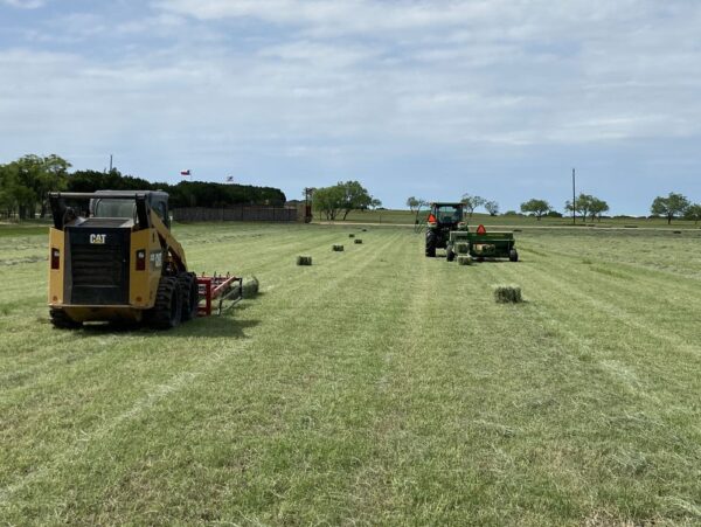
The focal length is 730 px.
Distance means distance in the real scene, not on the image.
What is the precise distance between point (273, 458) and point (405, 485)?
105 centimetres

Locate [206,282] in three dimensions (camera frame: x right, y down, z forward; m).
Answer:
(-2.83, 0.37, 14.28)

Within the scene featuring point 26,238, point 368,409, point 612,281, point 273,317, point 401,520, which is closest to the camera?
point 401,520

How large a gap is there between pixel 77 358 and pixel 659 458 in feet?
22.6

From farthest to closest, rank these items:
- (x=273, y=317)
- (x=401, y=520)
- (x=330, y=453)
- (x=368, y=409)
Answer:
1. (x=273, y=317)
2. (x=368, y=409)
3. (x=330, y=453)
4. (x=401, y=520)

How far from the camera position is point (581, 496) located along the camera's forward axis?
4855mm

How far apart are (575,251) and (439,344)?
34.3m

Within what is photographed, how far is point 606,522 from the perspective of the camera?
446cm

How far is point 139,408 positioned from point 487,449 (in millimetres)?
3210

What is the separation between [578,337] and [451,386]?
4.29 meters

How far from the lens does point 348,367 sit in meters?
8.80

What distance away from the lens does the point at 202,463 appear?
17.4ft

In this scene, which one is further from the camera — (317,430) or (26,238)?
(26,238)

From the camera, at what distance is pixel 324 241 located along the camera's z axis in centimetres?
5144

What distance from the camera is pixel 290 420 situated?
647 cm

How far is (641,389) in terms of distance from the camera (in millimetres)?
7949

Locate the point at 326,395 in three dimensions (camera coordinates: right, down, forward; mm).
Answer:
(-242, 1335, 7371)

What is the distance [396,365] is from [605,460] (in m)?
3.71

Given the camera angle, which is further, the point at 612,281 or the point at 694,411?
the point at 612,281

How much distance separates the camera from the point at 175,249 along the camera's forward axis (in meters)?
13.0

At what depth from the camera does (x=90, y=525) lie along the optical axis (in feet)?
14.1

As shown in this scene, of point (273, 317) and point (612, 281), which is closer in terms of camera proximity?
point (273, 317)

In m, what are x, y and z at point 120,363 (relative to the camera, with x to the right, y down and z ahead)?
(-2.78, 1.22, 8.84)
